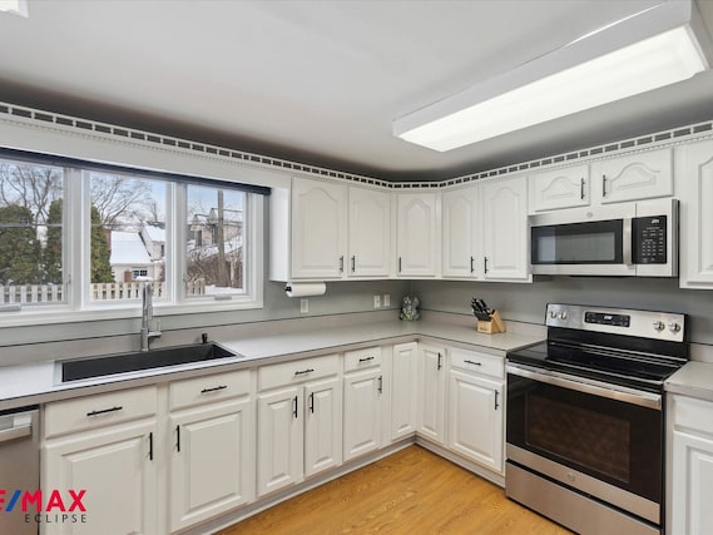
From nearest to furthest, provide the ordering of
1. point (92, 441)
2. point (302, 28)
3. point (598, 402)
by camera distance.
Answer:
point (302, 28) → point (92, 441) → point (598, 402)

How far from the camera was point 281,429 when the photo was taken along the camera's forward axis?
219 cm

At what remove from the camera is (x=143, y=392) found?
68.3 inches

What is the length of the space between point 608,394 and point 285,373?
5.61 feet

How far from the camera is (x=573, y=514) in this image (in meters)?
2.02

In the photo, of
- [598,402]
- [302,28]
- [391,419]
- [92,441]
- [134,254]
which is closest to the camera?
[302,28]

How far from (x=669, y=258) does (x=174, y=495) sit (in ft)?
9.06

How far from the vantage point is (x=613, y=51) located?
1.20 m

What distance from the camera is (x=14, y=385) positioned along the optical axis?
1548mm

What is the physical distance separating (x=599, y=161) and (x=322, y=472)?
101 inches

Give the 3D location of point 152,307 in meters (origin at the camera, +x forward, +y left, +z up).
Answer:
(2.24, 1.23, -0.24)

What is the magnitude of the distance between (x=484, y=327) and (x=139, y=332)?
238cm

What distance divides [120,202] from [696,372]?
327cm

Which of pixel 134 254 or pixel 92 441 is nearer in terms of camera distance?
pixel 92 441

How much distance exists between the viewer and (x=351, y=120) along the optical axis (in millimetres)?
2148

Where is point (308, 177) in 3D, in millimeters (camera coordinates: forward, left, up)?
(2705, 346, 651)

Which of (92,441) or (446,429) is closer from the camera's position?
(92,441)

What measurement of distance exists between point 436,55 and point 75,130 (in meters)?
1.73

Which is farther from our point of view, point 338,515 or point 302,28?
point 338,515

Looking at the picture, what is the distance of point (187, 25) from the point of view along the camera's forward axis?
130cm

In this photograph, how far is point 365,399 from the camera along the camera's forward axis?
2.60 m

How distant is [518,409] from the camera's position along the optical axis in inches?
89.5

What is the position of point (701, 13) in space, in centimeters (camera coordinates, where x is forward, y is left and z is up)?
(123, -111, 82)
